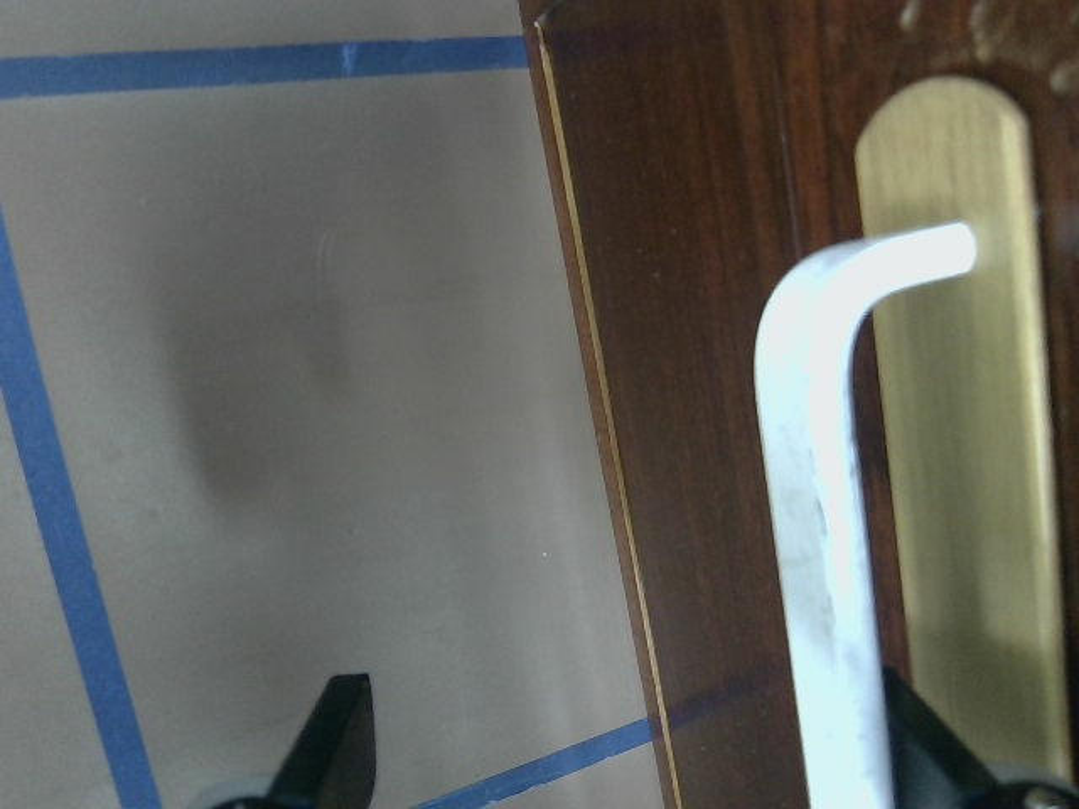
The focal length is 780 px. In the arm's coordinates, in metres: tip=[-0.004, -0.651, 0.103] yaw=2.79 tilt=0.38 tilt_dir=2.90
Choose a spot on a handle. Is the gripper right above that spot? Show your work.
Handle: at (825, 504)
Where the gripper would land: (466, 562)
Error right in the picture ≈ 0.011 m
Error up in the picture ≈ 0.047 m
Picture right, in the arm's axes = (cos(yaw), sin(yaw)) = (cos(2.79), sin(2.79)) = (-0.939, 0.344)
Picture up, in the arm's axes = (-sin(yaw), cos(yaw)) = (-0.344, -0.939)
Move = error right * picture right + error up * picture up = 0.011 * (-0.939, 0.344) + 0.047 * (-0.344, -0.939) = (-0.026, -0.040) m
New position = tip + move = (-0.004, -0.651) + (-0.026, -0.040) = (-0.030, -0.691) m
Length of the move = sqrt((-0.026)^2 + (-0.040)^2) = 0.048 m
Lined up (within 0.02 m)? 0.048 >= 0.02, so no
